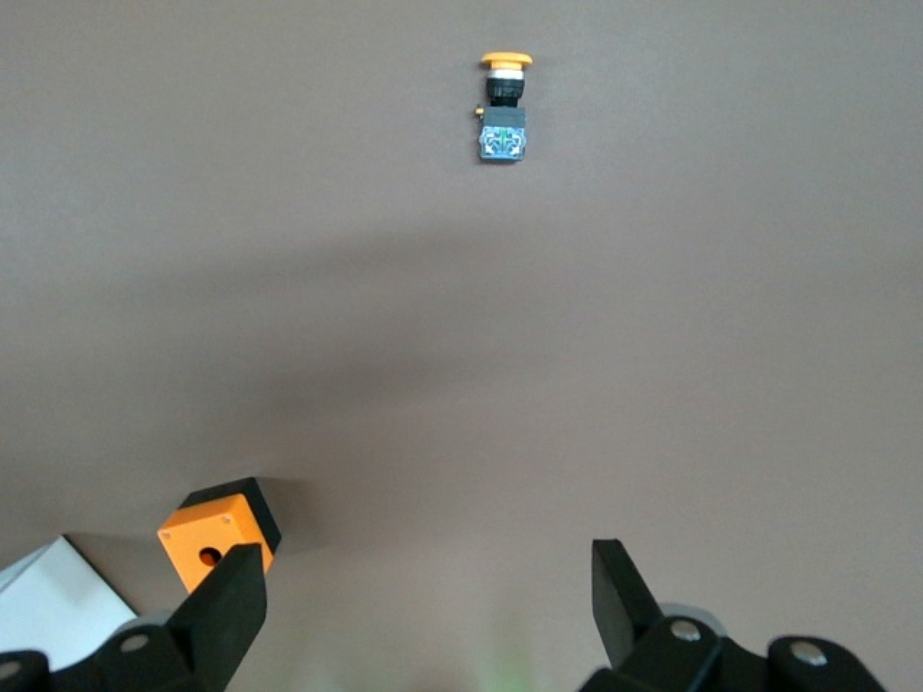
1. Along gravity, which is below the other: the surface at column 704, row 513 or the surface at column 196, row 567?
surface at column 704, row 513
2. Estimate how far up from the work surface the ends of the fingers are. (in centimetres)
35
